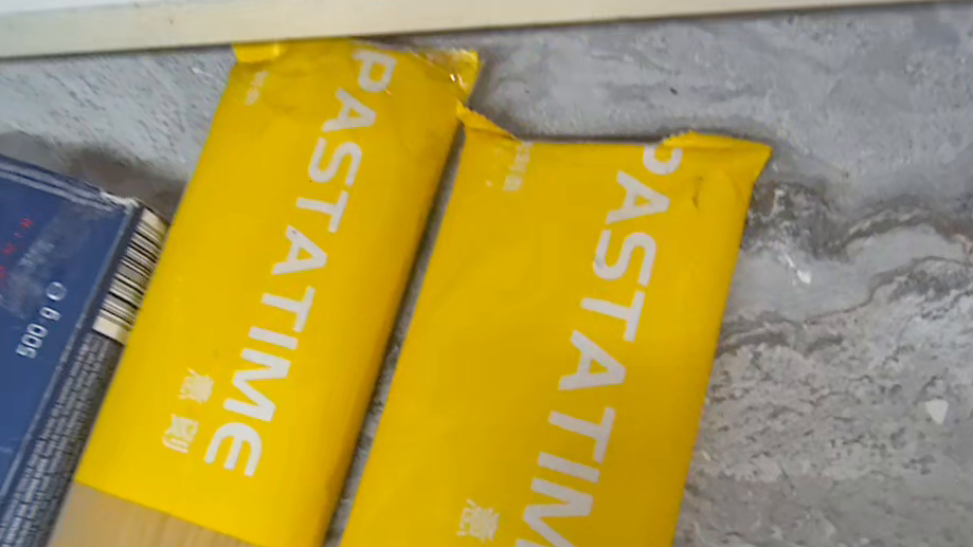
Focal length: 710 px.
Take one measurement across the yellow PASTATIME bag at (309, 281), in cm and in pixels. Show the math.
True size ≈ 7.6 cm
Opposite edges: (170, 233), (396, 311)
Size in the image = sqrt((396 - 170)^2 + (311 - 233)^2) = 239 px
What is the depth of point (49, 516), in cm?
21.6
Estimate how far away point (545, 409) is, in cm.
18.2
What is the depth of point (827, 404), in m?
0.192
